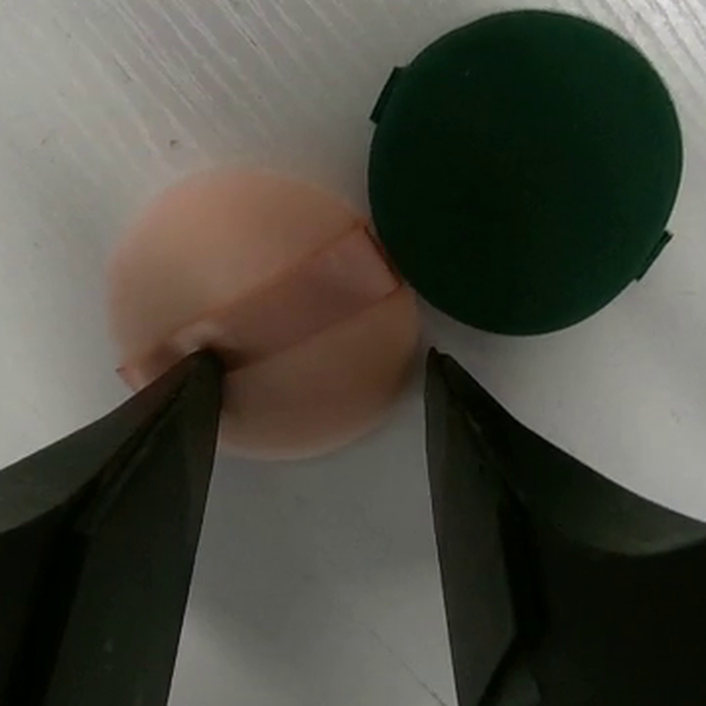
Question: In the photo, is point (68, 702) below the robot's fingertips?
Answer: yes

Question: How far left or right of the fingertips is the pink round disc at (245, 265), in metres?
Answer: 0.013 m left

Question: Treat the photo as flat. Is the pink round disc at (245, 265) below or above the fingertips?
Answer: above

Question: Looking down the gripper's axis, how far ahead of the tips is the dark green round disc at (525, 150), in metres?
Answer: 0.015 m

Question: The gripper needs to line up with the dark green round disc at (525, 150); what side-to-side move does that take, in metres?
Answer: 0.034 m right

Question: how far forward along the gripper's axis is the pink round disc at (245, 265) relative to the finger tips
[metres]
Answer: 0.009 m

